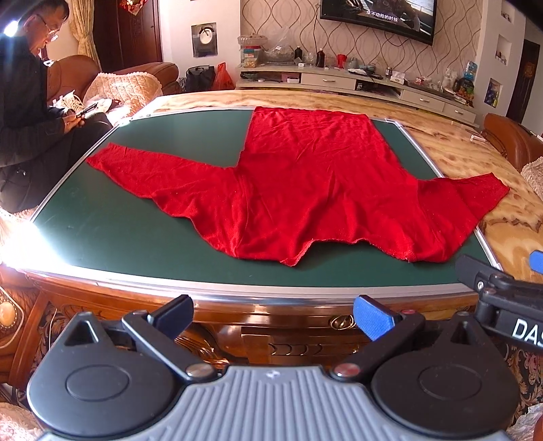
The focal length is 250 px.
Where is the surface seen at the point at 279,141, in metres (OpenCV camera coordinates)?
(0.009, -0.199, 0.509)

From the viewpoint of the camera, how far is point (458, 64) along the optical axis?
1632 mm

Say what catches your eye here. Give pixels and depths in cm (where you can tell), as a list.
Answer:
- green mat (112, 234): 32.7 cm
- person (31, 112)

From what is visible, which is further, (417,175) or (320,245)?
(417,175)

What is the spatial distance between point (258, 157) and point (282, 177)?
0.075m

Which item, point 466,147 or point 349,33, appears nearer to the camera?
point 466,147

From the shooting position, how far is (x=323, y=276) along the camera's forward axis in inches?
11.30

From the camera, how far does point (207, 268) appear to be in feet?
0.958

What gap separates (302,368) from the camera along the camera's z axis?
62 mm

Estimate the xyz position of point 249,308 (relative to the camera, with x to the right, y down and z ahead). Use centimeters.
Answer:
(-2.7, 7.7, 26.3)

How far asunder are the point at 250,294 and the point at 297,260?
0.223 feet

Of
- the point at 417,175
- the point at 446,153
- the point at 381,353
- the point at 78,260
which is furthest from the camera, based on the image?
the point at 446,153

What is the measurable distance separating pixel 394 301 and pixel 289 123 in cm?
48.7

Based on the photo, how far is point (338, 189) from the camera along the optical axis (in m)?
0.392

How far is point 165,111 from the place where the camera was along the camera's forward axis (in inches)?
29.05

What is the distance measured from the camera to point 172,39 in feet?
5.852

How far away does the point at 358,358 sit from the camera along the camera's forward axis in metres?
0.066

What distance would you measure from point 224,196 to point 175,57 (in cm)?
249.1
